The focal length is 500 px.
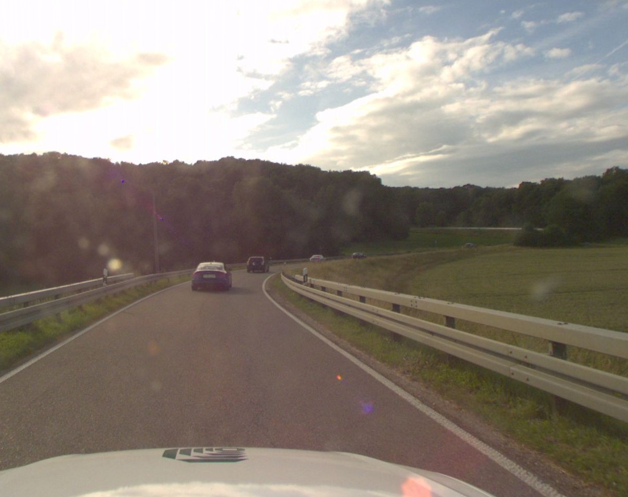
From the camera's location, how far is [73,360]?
7.68 meters

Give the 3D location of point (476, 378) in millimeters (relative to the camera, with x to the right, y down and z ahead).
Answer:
(1776, 1502, 6478)

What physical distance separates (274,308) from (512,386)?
38.6 ft

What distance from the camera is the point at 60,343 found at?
9.19 meters

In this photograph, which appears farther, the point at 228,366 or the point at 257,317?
the point at 257,317

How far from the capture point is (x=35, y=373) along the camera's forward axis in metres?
6.69

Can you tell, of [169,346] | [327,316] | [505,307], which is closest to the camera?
[169,346]

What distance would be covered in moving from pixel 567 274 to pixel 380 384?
7842 cm

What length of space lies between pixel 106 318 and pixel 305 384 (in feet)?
27.7

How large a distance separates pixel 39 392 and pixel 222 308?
1041cm

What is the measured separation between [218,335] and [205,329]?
0.96 m

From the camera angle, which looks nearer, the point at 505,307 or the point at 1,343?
the point at 1,343

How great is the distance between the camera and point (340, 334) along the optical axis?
35.1 feet

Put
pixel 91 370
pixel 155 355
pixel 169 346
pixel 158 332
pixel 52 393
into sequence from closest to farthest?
1. pixel 52 393
2. pixel 91 370
3. pixel 155 355
4. pixel 169 346
5. pixel 158 332

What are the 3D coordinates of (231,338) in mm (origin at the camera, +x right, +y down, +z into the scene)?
(-1775, 1827, 10276)

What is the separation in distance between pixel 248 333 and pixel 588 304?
48855 millimetres

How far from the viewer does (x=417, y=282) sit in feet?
253

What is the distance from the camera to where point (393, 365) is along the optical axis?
7.67m

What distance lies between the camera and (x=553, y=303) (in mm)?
53790

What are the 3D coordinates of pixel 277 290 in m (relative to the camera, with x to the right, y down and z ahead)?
(-2.03, 2.07, 25.28)

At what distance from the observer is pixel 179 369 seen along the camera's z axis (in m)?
7.26

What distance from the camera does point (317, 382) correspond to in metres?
6.81

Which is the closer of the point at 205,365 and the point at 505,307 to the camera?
the point at 205,365
